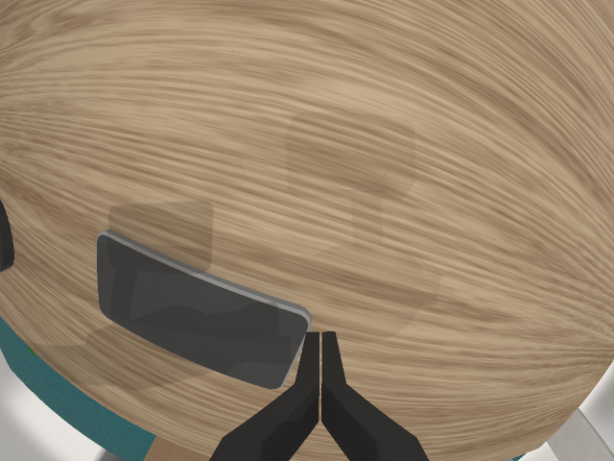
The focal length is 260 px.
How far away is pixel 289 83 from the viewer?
0.117 metres

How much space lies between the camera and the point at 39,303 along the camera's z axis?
0.554ft

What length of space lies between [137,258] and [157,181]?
0.050 m

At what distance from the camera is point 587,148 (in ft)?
0.364

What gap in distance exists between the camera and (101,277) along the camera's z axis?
142 mm

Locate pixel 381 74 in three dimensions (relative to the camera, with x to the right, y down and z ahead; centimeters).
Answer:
(3.9, -8.1, 11.4)

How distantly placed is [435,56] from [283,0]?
9.0cm

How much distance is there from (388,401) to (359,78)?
228 millimetres

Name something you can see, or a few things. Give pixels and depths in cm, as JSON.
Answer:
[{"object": "phone", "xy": [199, 313], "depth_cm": 14.4}]

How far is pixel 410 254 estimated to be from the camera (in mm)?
138

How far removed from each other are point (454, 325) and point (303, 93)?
0.172 metres

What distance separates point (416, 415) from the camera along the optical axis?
0.580ft

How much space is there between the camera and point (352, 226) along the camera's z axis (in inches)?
5.32

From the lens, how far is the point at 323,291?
0.145m

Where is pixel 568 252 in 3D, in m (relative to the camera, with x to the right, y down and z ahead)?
(0.215, 0.018, 0.134)

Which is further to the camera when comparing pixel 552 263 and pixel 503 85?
pixel 552 263

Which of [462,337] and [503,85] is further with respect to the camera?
[462,337]
